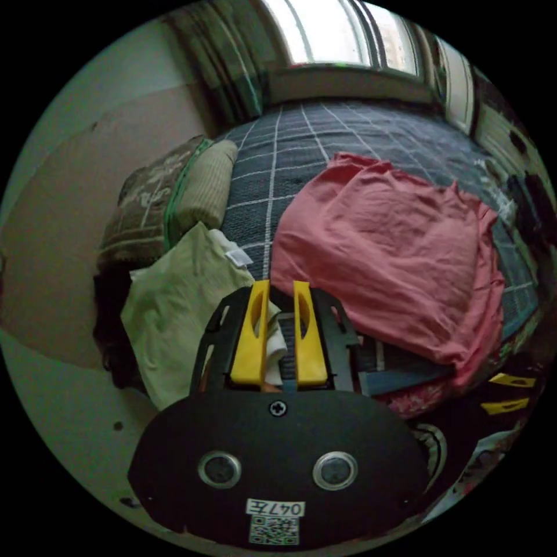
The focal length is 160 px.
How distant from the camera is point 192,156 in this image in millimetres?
369

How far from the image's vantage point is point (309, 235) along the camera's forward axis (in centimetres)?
28.2

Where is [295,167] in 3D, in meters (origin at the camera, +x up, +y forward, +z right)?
(0.362, 0.444, 0.041)

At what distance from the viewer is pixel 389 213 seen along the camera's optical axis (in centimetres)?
28.7

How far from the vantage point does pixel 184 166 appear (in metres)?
0.351

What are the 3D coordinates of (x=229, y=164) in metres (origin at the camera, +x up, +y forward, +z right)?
(0.388, 0.440, -0.174)

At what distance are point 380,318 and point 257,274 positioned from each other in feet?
0.752

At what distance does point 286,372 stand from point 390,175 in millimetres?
525

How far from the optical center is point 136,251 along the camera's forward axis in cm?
30.5

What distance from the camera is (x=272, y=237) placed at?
1.137 ft

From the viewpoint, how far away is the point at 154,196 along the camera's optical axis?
0.308 m

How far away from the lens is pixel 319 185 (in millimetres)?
346

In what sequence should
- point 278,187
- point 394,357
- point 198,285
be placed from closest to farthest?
point 394,357 < point 198,285 < point 278,187

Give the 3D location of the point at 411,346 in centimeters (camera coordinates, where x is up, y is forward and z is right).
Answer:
(-9.5, 18.4, 19.1)

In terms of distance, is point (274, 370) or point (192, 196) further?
point (192, 196)

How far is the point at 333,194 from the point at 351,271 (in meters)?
0.201

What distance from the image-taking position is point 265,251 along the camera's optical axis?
0.335 m

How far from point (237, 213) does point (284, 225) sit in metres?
0.179

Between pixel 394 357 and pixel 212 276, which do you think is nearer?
pixel 394 357

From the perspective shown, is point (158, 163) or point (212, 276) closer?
point (212, 276)

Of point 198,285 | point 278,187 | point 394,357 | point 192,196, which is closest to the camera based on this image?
point 394,357

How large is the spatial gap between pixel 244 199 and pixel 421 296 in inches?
18.88

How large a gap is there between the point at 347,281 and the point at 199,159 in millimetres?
537
